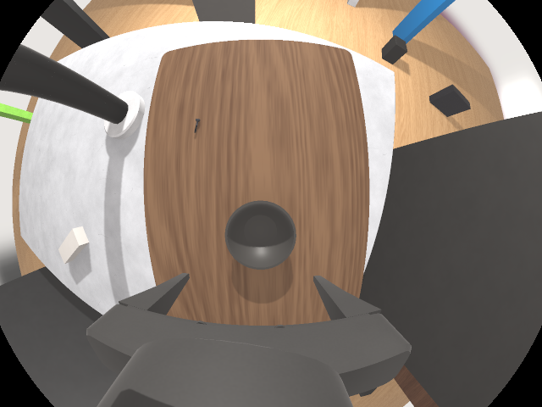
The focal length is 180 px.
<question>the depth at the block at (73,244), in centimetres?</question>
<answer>21.6</answer>
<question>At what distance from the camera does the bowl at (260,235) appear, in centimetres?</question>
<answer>26.2</answer>
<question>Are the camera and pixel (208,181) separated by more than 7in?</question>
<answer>yes</answer>
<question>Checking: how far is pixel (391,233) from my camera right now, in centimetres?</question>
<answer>60.4</answer>
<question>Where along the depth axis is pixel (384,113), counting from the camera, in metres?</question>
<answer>0.266</answer>
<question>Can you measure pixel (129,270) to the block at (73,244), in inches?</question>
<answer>6.1</answer>
